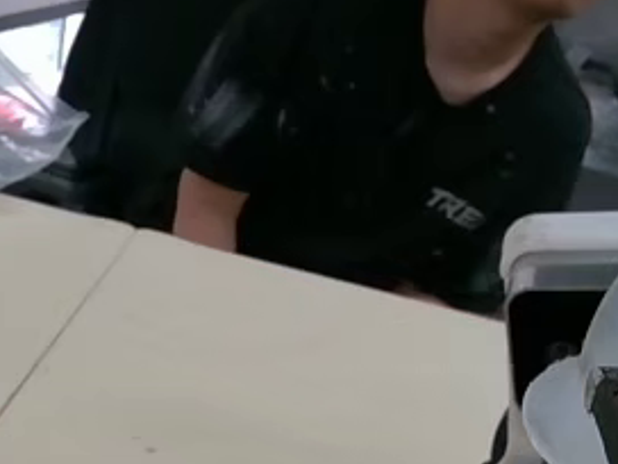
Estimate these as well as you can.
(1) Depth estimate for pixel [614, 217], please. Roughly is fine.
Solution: 204mm
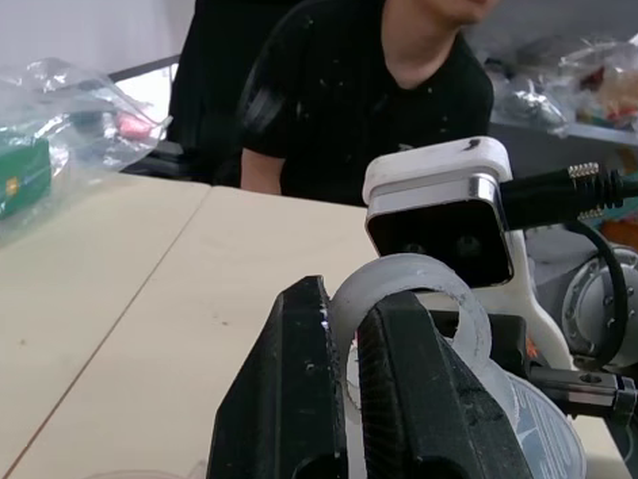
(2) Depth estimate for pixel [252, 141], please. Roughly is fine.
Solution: 914mm
